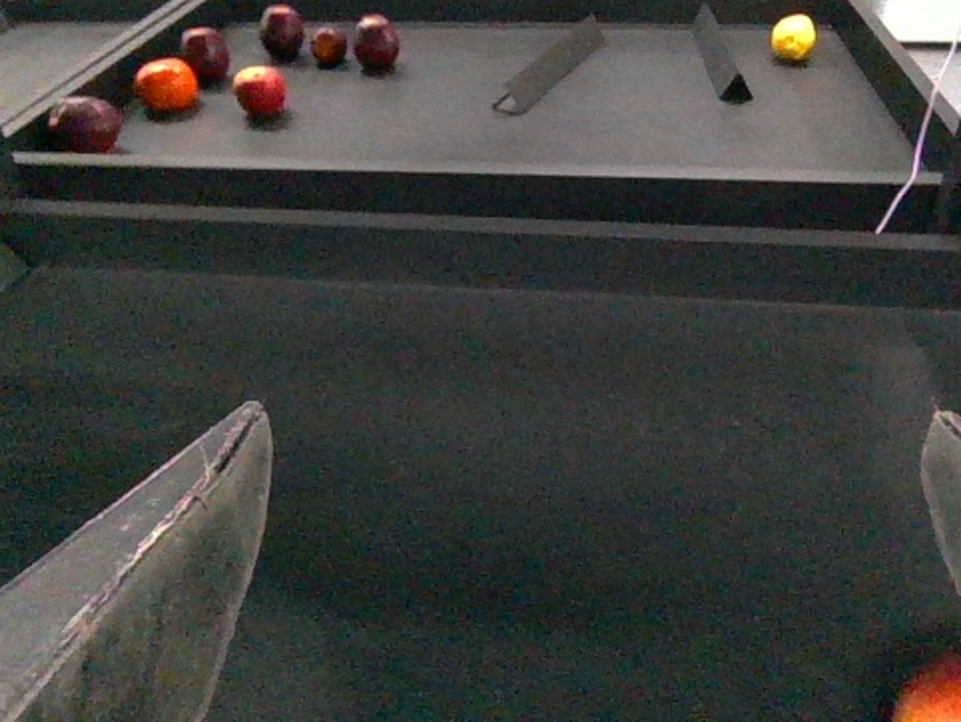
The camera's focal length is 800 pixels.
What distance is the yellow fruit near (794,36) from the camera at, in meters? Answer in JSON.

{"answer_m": 1.277}

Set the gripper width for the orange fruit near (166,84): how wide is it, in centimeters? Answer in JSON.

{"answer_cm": 8.5}

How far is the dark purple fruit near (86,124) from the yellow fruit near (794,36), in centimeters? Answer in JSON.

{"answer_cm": 104.8}

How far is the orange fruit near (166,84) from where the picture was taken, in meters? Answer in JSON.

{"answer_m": 1.144}

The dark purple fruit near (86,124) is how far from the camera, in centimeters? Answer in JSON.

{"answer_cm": 102.0}

